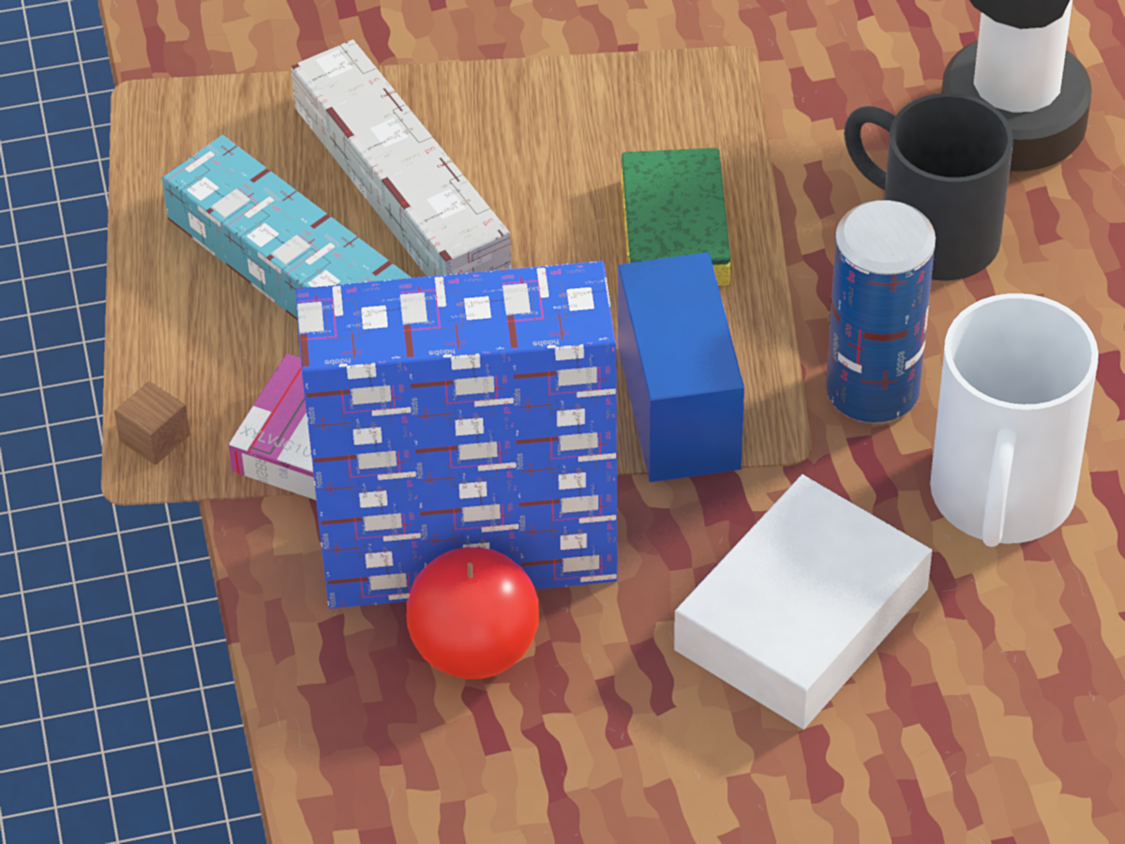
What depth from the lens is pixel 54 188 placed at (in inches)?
124.27

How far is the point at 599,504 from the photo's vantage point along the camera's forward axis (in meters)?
1.822

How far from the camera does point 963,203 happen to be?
1961 millimetres

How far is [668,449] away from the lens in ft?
6.223

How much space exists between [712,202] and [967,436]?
0.260 m

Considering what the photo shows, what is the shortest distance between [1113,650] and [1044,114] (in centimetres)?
36.5

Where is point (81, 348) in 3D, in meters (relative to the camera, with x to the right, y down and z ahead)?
(-0.422, -0.065, 3.034)

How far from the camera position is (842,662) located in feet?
5.939

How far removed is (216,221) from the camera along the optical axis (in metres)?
2.000

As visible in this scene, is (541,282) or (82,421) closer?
(541,282)

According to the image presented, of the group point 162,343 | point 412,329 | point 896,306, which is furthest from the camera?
point 162,343

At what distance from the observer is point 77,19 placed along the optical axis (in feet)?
10.818

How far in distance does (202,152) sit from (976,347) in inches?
18.83

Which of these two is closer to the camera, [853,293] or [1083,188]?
[853,293]

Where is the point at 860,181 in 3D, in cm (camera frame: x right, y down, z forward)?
(17.7, -14.3, 206.2)

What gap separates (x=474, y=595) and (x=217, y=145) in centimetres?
38.3

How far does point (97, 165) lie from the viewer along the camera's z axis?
3.175 metres
